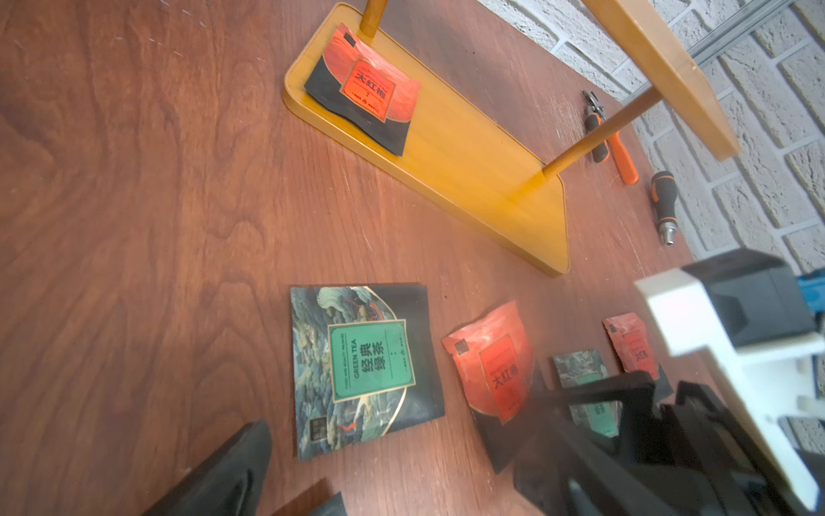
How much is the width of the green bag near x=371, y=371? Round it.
Maybe 9 cm.
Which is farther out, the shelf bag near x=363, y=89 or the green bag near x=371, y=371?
Looks like the shelf bag.
